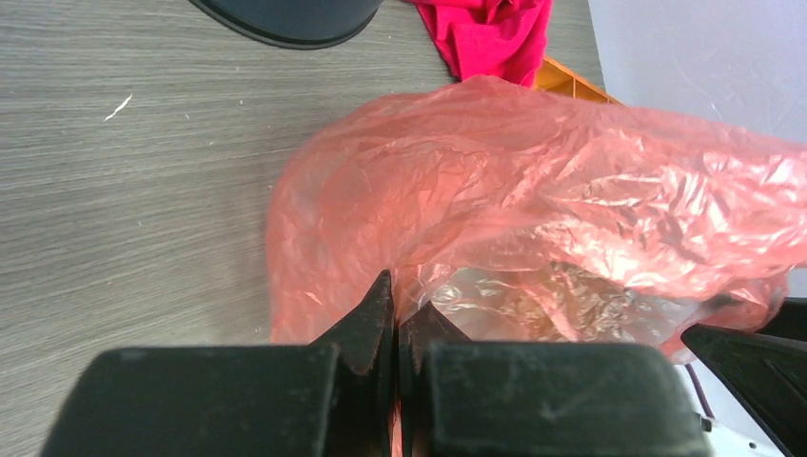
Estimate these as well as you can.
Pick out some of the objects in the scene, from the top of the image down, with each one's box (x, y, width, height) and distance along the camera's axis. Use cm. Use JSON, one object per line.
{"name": "red cloth", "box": [410, 0, 142, 87], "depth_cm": 46.0}
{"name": "orange tray", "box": [534, 56, 86, 49], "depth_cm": 53.2}

